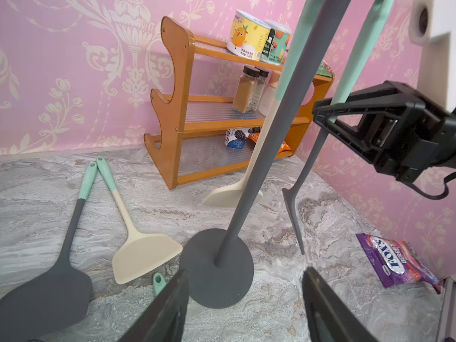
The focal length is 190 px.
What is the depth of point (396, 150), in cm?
18.7
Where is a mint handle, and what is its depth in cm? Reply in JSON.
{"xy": [90, 175], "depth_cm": 40.2}
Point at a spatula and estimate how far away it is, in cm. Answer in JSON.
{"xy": [42, 307], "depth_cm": 22.8}
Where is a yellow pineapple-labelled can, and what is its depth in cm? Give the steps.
Pixel: (249, 32)
Edge pixels: (231, 30), (265, 42)
Span in the image = sqrt((265 - 231)^2 + (42 - 30)^2) = 36 px
Real span: about 7.1 cm
Distance from the camera = focal length * real span / span in the image = 190 * 7.1 / 36 = 37.5 cm
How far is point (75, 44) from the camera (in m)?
0.364
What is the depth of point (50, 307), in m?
0.229
